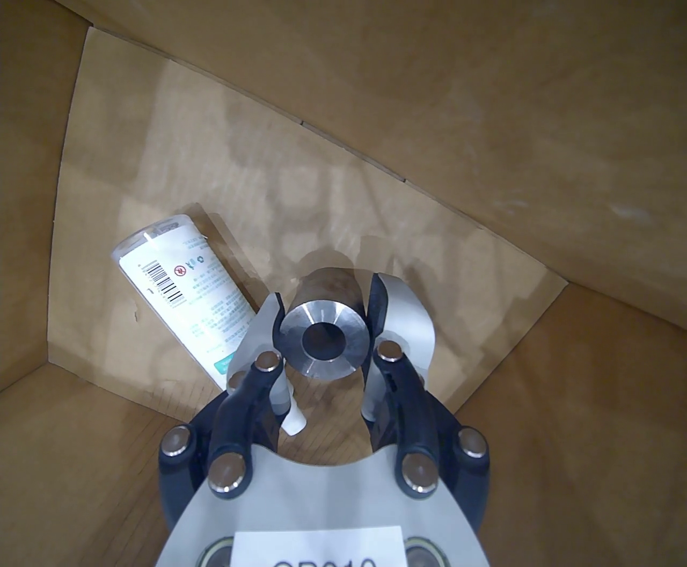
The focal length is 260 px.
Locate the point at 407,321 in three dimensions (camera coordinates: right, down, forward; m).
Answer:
(0.024, 0.015, 0.094)

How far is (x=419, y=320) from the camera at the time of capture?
0.095 m

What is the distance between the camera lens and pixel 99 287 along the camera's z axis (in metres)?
0.155

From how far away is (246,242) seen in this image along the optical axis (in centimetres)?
14.5

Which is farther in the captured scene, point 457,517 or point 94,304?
point 94,304

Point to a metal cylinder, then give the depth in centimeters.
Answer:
[324, 338], 10.5 centimeters

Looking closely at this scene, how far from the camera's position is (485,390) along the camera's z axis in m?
0.165

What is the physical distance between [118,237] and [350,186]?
136 mm

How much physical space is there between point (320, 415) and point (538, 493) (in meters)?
0.129

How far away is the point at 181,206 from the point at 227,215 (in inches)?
1.01

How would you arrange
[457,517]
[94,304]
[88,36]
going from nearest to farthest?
1. [457,517]
2. [88,36]
3. [94,304]

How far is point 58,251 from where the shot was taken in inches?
5.77

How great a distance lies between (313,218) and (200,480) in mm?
115

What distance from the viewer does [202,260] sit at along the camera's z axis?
0.401ft

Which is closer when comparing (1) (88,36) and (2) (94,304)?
(1) (88,36)

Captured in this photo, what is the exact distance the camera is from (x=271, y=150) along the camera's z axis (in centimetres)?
12.9

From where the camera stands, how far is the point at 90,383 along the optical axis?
17.9 cm

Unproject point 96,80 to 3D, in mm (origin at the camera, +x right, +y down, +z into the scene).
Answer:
(-124, -101, 116)
